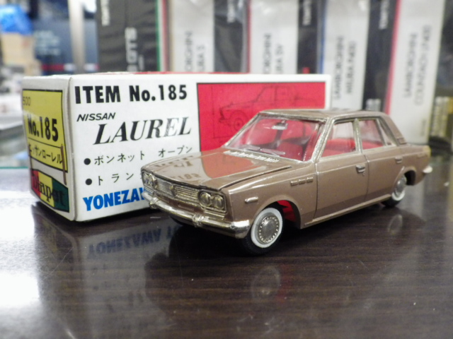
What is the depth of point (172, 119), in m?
0.169
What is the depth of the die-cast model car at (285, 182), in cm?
14.7
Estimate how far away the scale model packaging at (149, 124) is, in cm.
19.0
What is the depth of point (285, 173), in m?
0.130
